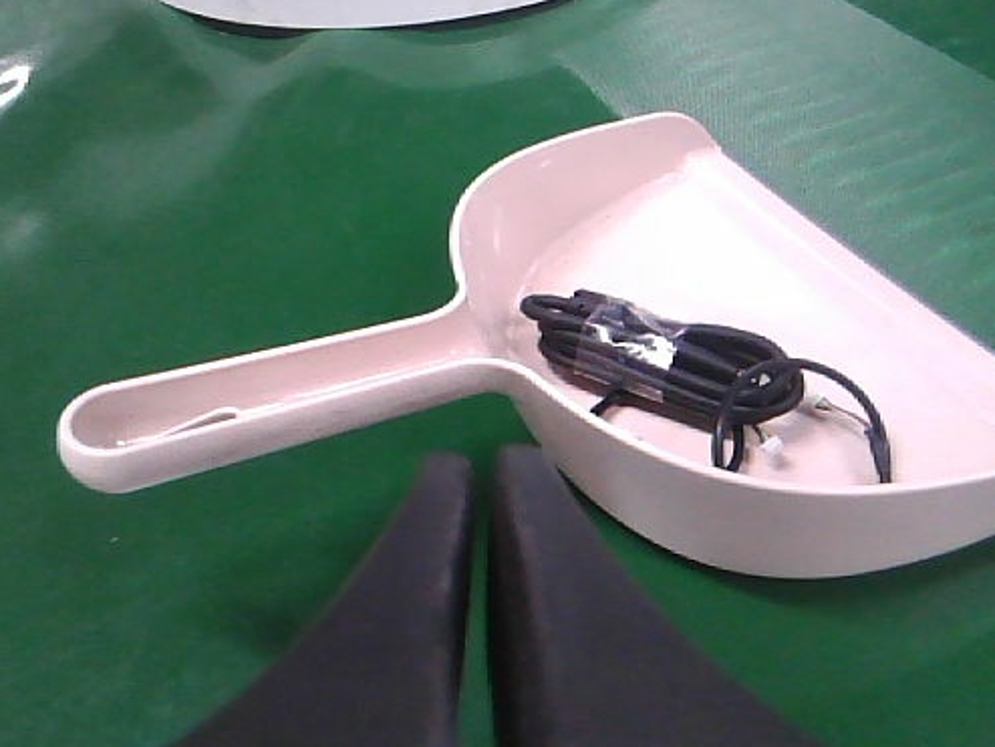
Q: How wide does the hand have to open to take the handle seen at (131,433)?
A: 2.9 centimeters
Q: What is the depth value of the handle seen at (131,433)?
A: 27.4 centimeters
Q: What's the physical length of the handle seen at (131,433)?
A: 12.5 centimeters
